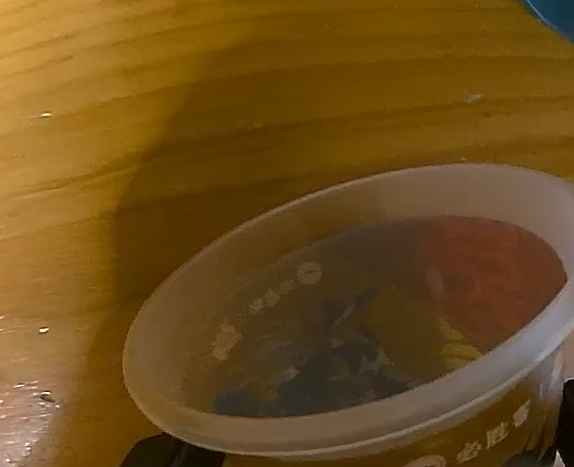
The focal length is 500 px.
d(the surface at (350, 223), the surface at (147, 277)): 2.1 in
d(the surface at (530, 229), the surface at (510, 142)): 2.5 in
the surface at (55, 75) depth (from camera): 4.6 in
dist the surface at (55, 75) to the surface at (222, 94): 1.8 in
